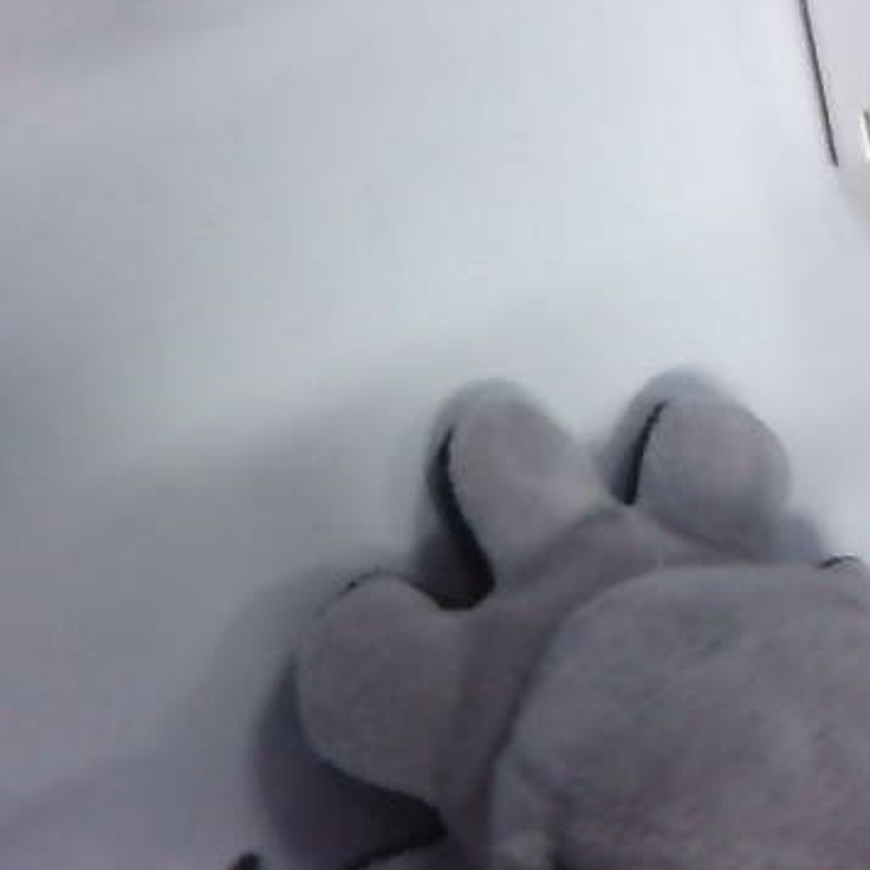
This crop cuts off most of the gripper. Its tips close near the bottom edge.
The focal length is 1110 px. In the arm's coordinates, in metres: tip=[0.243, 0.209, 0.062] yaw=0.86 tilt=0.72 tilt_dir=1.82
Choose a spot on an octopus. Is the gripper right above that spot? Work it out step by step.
Octopus: at (712, 778)
Going straight down, the gripper lands at: (264, 755)
Gap right in the picture ≈ 0.027 m
Gap up in the picture ≈ 0.006 m, after correcting for the viewing angle (in raw pixels, the point is below the landing spot)
Picture right, in the arm's axes = (cos(yaw), sin(yaw)) = (cos(0.86), sin(0.86)) = (0.652, 0.758)
Picture up, in the arm's axes = (-sin(yaw), cos(yaw)) = (-0.758, 0.652)
Move = gap right · picture right + gap up · picture up = 0.027 · (0.652, 0.758) + 0.006 · (-0.758, 0.652) = (0.013, 0.024) m
Target = tip + move = (0.243, 0.209) + (0.013, 0.024) = (0.256, 0.233) m
Length of the move = √(0.013² + 0.024²) = 0.027 m
Lined up (within 0.02 m)? 0.027 ≥ 0.02, so no
